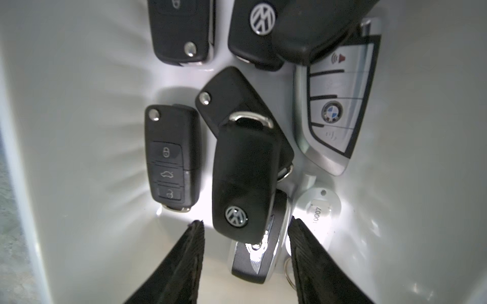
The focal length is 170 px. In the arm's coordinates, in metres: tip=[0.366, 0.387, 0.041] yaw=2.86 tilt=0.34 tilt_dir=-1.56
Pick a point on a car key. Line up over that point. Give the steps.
Car key: at (173, 130)
Spot straight below the gripper: (248, 232)
Gap right in the image ≈ -0.051 m
Gap up in the image ≈ 0.060 m
Image right, in the arm's axes = (cos(yaw), sin(yaw)) = (cos(2.86), sin(2.86)) = (-0.961, 0.278)
Image up, in the arm's axes = (-sin(yaw), cos(yaw)) = (-0.278, -0.961)
Move = gap right × image right + gap up × image up = -0.051 × (-0.961, 0.278) + 0.060 × (-0.278, -0.961) = (0.032, -0.072) m
New position = tip + move = (0.366, 0.387) + (0.032, -0.072) = (0.398, 0.315) m
Distance to move = √(0.032² + (-0.072)²) = 0.079 m
Already lined up (within 0.02 m)? 0.079 ≥ 0.02, so no
